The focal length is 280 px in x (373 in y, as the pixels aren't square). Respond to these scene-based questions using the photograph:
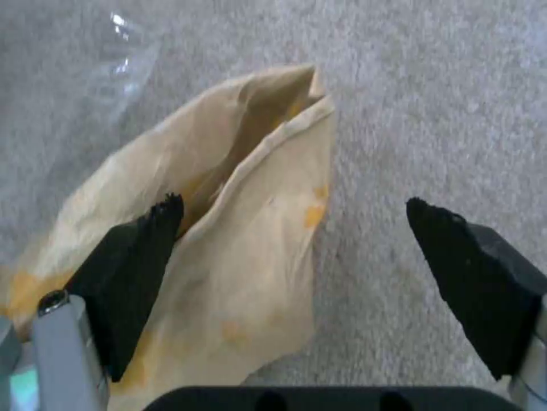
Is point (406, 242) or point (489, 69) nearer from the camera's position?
point (406, 242)

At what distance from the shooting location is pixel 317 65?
20.8cm

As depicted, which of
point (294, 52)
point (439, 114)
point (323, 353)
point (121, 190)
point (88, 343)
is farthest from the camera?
point (294, 52)

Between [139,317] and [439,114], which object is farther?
[439,114]

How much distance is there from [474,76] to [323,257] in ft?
0.484

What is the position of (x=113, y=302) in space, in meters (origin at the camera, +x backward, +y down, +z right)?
(-0.077, 0.020, -0.045)

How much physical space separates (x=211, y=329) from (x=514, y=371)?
0.356 ft

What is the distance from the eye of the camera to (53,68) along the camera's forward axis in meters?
0.227

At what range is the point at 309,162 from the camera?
138mm

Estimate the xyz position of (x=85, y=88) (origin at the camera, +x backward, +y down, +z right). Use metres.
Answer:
(-0.218, -0.069, -0.150)

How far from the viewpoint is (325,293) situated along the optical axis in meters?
0.161

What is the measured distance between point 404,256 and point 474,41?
5.44 inches

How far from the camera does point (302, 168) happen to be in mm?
137

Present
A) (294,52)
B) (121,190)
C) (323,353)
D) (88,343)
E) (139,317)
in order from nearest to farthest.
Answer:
(88,343) → (139,317) → (121,190) → (323,353) → (294,52)

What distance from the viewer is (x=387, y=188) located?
0.177 m

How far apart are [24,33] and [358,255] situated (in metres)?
0.308

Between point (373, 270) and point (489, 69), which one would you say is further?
point (489, 69)

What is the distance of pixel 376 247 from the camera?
0.166 metres

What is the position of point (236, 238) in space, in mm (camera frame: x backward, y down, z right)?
(-132, 12, -18)

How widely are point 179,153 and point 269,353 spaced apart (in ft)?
0.277

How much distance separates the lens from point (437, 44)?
0.205m

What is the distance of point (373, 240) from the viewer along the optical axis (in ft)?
0.551

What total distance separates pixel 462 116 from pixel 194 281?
0.189 metres
